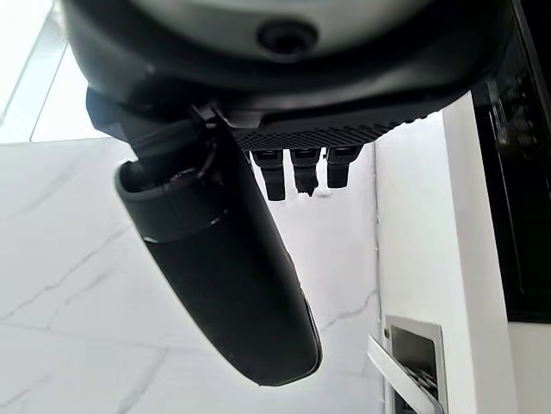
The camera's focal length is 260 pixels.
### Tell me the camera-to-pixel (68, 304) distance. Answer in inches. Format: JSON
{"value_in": 30.9}

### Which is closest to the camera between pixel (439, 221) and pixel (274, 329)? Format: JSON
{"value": "pixel (274, 329)"}

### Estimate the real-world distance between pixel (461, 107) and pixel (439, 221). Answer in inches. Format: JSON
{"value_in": 6.3}

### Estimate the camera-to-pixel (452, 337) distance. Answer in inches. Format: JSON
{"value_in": 10.0}

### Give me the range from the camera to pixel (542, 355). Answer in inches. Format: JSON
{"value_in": 10.1}

